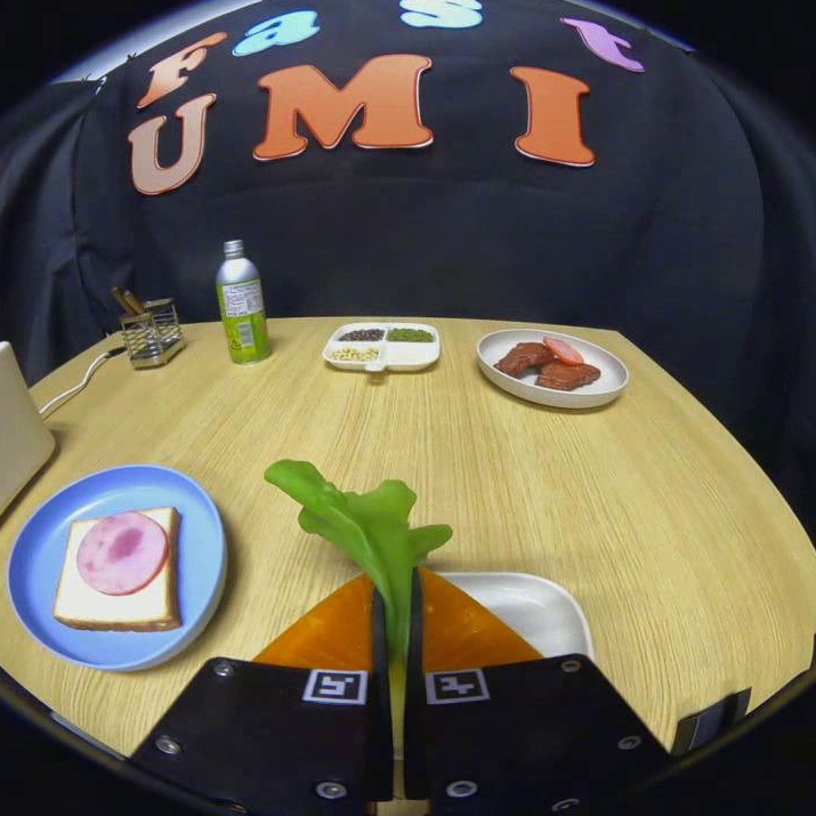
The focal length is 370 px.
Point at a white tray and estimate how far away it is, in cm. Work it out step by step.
Location: (402, 355)
Edge pixels: (324, 346), (439, 346)
Size in pixels = 439 - 324 = 115 px
True size ≈ 16.7 cm
Distance = focal length * true size / size in pixels = 370 * 16.7 / 115 = 53.7 cm
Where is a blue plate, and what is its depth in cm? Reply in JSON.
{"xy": [132, 486], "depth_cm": 24.8}
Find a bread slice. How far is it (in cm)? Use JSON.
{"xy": [147, 606], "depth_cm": 15.1}
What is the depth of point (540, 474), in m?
0.299
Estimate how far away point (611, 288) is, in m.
0.627
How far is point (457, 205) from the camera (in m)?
0.587
